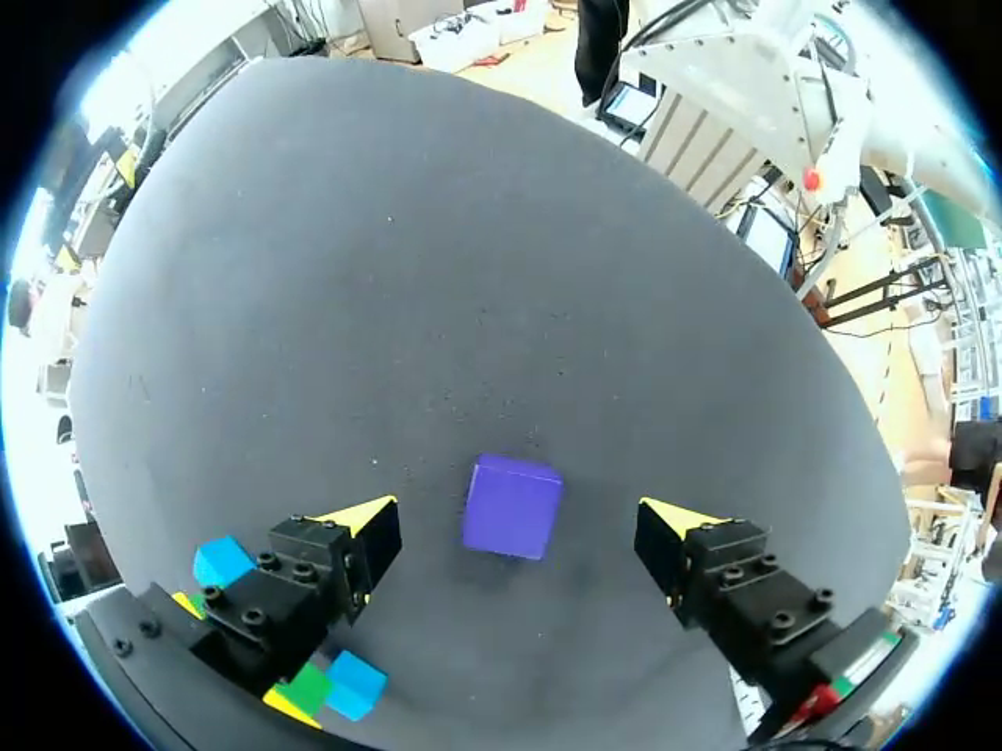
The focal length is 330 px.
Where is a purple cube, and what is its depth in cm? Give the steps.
Location: (515, 504)
Edges: (467, 499), (555, 516)
Apparent size = sqrt((555 - 467)^2 + (516 - 499)^2) = 90 px
Physical size: about 3.0 cm
Depth = focal length * physical size / apparent size = 330 * 3.0 / 90 = 11.0 cm
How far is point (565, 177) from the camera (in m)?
0.152
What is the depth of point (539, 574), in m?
0.131
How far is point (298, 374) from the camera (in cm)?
13.9
